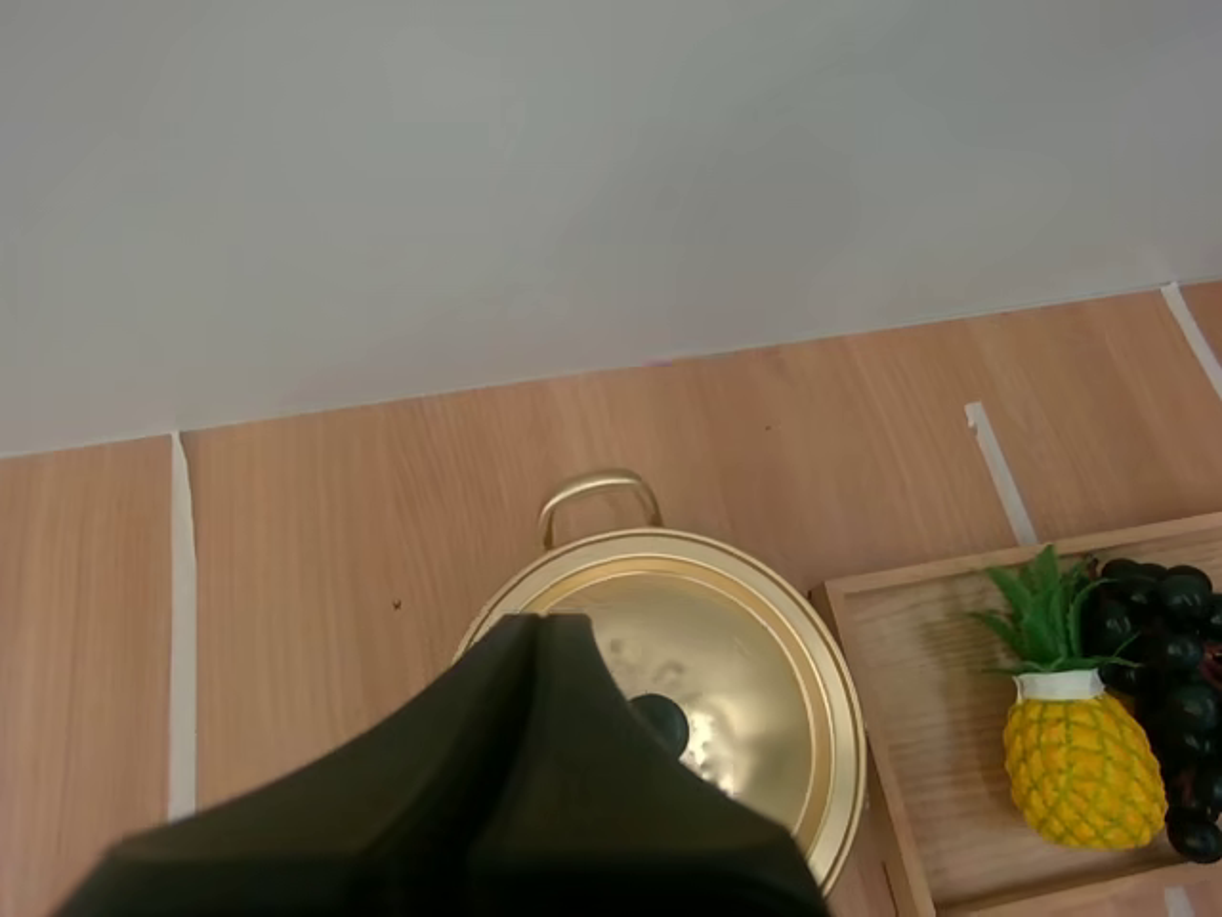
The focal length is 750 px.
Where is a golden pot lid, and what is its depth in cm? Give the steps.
Pixel: (701, 629)
Edges: (542, 558), (863, 768)
Size in pixels = √((863 − 542)² + (768 − 558)²) = 384 px
Physical size ≈ 15.6 cm
Depth = focal length × physical size ÷ size in pixels = 750 × 15.6 ÷ 384 = 30.5 cm
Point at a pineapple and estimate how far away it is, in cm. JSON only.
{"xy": [1079, 759], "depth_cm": 31.1}
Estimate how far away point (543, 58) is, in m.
0.23
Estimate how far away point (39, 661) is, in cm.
36.3
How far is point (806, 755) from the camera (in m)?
0.30
